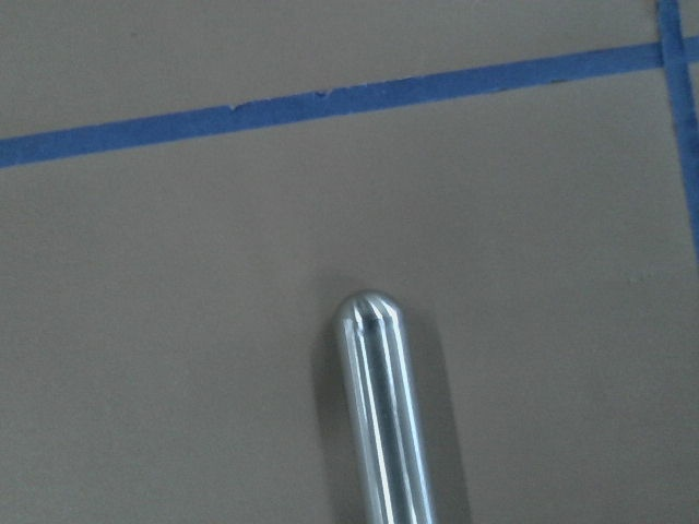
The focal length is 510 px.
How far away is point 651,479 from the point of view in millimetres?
196

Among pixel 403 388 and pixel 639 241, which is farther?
pixel 639 241

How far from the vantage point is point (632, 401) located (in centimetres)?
19.4

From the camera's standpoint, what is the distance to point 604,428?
0.636ft

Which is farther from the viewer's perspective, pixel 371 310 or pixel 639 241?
pixel 639 241

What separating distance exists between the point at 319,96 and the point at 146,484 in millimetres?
153

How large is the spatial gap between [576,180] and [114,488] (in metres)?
0.203

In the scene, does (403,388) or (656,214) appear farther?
(656,214)

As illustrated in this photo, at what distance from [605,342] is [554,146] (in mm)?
77

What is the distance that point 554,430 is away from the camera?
0.631 ft

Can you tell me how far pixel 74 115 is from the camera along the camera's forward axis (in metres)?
0.178

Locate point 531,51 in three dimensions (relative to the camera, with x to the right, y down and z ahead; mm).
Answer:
(68, -80, 189)

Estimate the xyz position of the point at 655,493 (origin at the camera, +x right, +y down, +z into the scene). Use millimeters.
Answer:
(119, 89, 196)

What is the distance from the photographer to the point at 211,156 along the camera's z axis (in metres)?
0.181

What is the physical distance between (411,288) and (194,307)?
78mm

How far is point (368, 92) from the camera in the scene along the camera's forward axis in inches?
7.28

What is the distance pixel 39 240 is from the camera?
0.583 ft

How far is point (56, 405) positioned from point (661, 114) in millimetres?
248

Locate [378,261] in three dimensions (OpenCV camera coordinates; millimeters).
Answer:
(10, -1, 186)

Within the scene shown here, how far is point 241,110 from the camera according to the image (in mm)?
182
